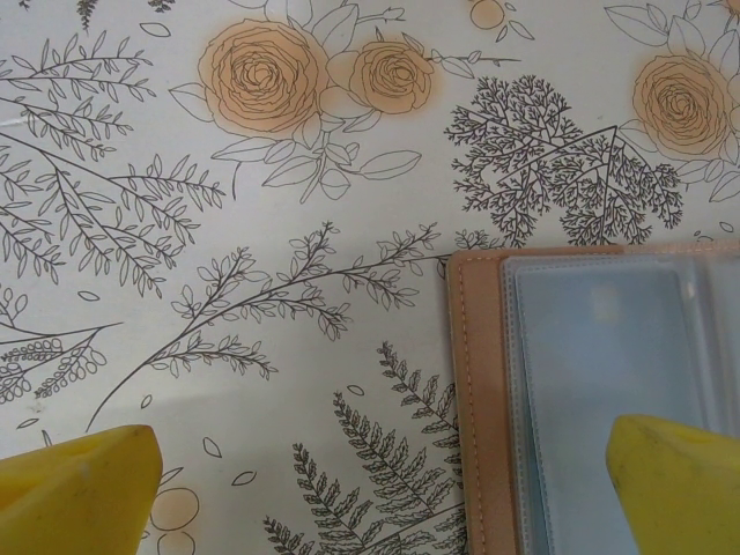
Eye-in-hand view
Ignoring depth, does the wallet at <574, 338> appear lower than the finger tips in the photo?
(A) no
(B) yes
A
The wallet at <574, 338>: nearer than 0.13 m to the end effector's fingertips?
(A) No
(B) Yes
B
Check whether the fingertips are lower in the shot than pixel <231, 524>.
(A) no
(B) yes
A
